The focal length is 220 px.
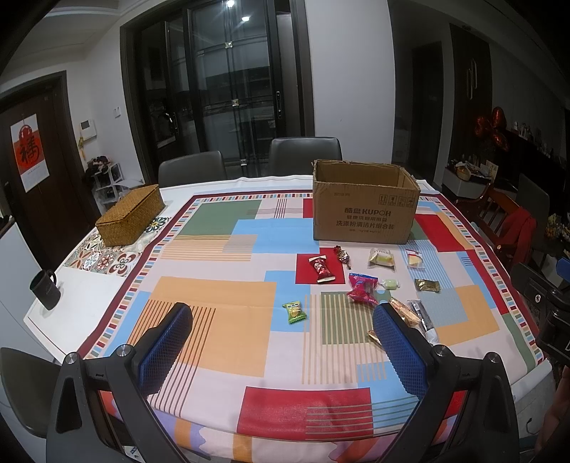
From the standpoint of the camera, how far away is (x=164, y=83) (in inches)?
59.92

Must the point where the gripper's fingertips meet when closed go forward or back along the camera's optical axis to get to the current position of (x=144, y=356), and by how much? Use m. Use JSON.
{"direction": "back", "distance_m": 0.069}

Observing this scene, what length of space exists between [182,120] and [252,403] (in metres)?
1.991

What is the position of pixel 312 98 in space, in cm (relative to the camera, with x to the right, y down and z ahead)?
(20.2, -97.9, 125.4)

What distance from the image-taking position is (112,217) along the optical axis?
54.6 cm

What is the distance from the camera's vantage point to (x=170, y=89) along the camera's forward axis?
1345mm

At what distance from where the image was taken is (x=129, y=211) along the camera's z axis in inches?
22.02

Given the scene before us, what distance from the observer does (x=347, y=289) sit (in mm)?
393

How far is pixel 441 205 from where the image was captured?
0.625 metres

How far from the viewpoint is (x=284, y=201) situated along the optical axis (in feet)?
2.286

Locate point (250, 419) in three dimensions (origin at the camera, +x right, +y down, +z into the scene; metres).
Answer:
(-0.042, 0.235, 0.219)

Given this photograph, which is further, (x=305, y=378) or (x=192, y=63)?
(x=192, y=63)

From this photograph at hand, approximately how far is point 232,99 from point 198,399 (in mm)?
1771

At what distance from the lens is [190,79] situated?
4.161ft

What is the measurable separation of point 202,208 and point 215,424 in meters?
0.647

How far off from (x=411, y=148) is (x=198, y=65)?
11.013 ft

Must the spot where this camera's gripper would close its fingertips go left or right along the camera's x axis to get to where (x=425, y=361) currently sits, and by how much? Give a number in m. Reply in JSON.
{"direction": "right", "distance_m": 0.052}

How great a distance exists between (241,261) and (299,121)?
53.89 inches

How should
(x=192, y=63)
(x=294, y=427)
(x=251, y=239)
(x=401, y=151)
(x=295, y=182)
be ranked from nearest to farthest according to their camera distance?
1. (x=294, y=427)
2. (x=251, y=239)
3. (x=295, y=182)
4. (x=192, y=63)
5. (x=401, y=151)

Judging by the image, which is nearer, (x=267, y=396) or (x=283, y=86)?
(x=267, y=396)

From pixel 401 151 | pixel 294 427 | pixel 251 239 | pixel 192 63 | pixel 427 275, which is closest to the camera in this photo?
pixel 294 427

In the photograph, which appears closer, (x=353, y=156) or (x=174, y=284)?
(x=174, y=284)

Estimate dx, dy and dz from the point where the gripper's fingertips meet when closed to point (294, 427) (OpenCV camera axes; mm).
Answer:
(16, 204, 77)

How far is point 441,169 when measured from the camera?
2178 millimetres

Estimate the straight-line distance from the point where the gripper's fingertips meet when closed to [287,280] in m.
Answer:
0.297

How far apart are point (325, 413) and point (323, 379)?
0.053 meters

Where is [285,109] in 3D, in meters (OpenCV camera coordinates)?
(0.022, -0.981, 1.411)
